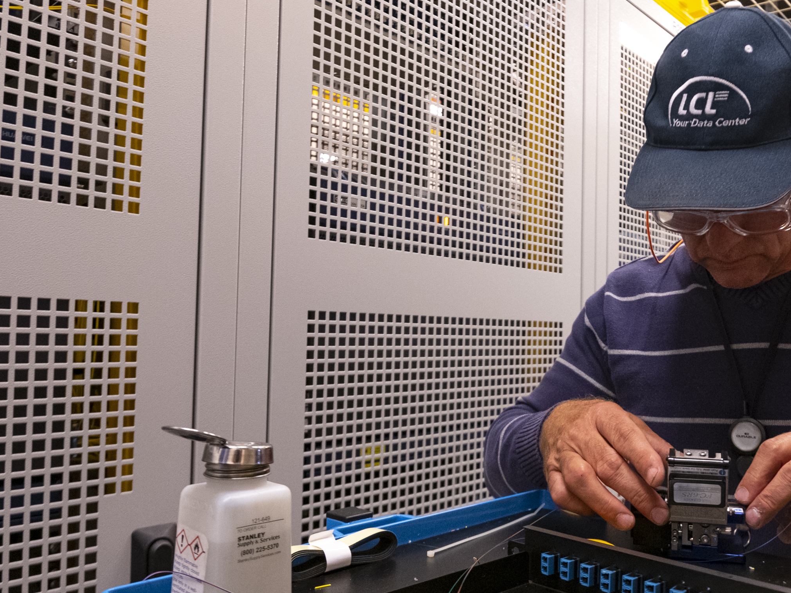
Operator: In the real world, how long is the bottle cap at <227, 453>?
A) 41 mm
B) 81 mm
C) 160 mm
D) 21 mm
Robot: B
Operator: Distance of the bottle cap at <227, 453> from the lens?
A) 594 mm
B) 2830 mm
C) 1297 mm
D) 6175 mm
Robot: A
